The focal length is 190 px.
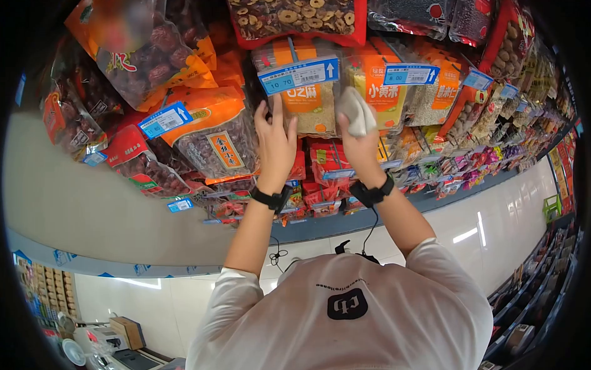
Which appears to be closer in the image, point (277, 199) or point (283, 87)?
point (283, 87)

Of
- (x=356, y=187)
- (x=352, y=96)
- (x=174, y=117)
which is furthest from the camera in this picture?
(x=356, y=187)

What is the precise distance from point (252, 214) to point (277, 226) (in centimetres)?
105.5

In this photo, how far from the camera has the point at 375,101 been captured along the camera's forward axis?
0.349 m

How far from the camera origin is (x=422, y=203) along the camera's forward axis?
126.5 centimetres

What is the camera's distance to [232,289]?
0.295 meters

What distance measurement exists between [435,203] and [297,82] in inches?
60.33

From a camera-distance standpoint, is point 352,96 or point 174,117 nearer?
point 174,117

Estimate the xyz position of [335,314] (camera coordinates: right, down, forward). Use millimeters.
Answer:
(54, 175, 214)

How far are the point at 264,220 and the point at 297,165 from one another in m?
0.308

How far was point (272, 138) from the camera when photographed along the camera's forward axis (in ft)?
1.164

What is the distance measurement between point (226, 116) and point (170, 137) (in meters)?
0.150

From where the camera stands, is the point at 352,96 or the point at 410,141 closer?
the point at 352,96

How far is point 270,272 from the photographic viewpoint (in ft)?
4.475

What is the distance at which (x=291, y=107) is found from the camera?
0.366m

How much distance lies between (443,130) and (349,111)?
0.402 metres

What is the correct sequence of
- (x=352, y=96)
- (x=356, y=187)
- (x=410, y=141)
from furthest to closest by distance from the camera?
(x=410, y=141)
(x=356, y=187)
(x=352, y=96)

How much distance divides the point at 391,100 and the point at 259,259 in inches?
17.29

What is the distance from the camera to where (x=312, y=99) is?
338mm

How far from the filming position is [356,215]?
139.8 cm

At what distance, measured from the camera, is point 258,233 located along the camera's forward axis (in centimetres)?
37.3

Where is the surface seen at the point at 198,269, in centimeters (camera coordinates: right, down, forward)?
(-45.5, 39.9, 76.0)

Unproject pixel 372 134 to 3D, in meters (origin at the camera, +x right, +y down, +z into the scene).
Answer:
(0.139, -0.090, 0.318)
